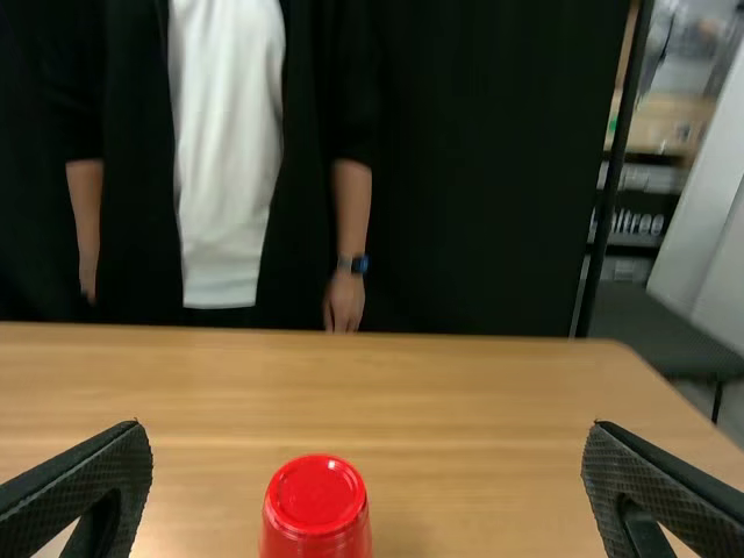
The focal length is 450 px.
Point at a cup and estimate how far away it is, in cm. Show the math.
Location: (316, 512)
Edge pixels: (264, 506), (367, 506)
Apparent span = 367 − 264 = 103 px
Physical span ≈ 6.2 cm
Depth = focal length × physical span ÷ apparent span = 450 × 6.2 ÷ 103 = 27.1 cm
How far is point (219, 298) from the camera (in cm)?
71.1
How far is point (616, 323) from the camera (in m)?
1.492
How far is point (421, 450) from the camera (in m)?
0.471
